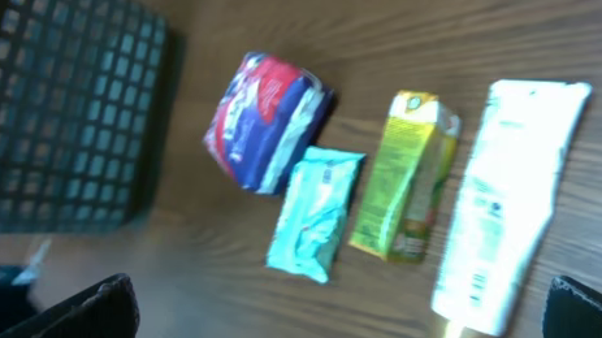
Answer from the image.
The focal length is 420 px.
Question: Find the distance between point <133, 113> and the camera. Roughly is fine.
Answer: I'd say 0.64 meters.

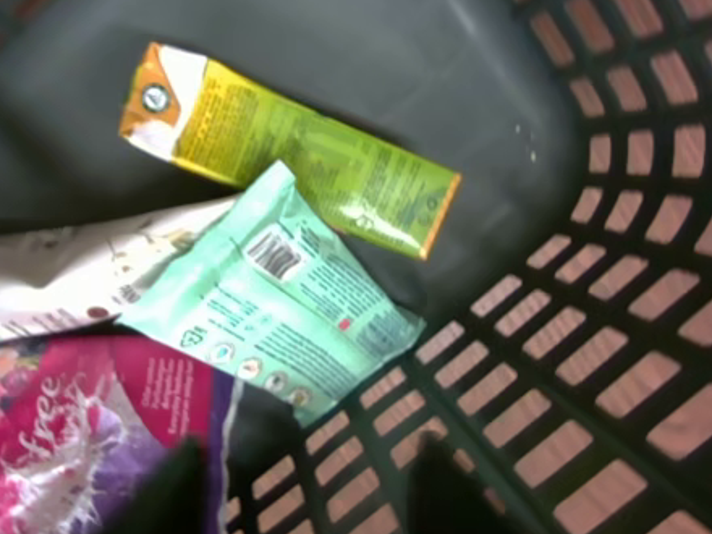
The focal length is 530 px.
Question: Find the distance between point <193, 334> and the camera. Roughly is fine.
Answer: I'd say 0.22 meters.

